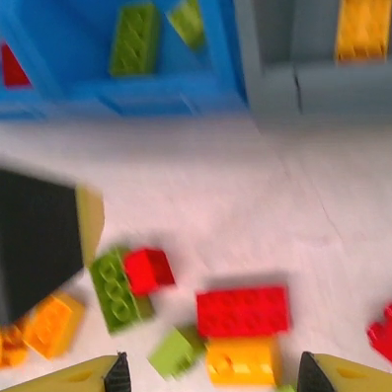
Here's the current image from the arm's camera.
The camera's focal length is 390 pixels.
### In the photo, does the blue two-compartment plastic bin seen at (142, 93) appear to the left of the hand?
Yes

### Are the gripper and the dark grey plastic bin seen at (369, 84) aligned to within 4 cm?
No

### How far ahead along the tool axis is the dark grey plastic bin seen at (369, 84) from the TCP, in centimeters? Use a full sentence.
The gripper's remaining advance to be level with the dark grey plastic bin seen at (369, 84) is 16.1 cm.

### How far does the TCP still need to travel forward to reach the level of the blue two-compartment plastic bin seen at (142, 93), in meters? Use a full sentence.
Ignoring sideways offset, the blue two-compartment plastic bin seen at (142, 93) is ahead of the fingertips along the gripper's pointing direction by 0.222 m.

